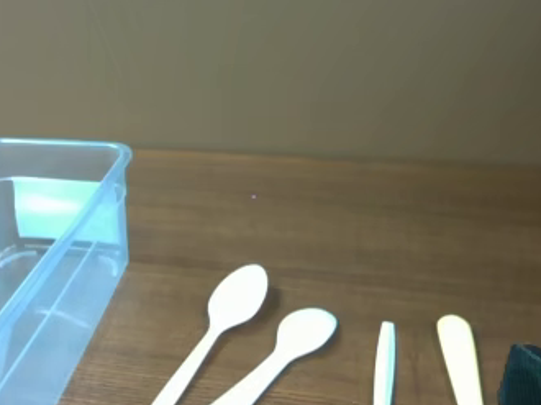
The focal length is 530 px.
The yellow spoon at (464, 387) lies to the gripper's right.
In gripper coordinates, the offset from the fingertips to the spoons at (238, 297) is 0.2 in to the left, 6.7 in down and 9.4 in forward.
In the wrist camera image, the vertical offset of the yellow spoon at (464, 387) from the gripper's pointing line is 7.1 in down.
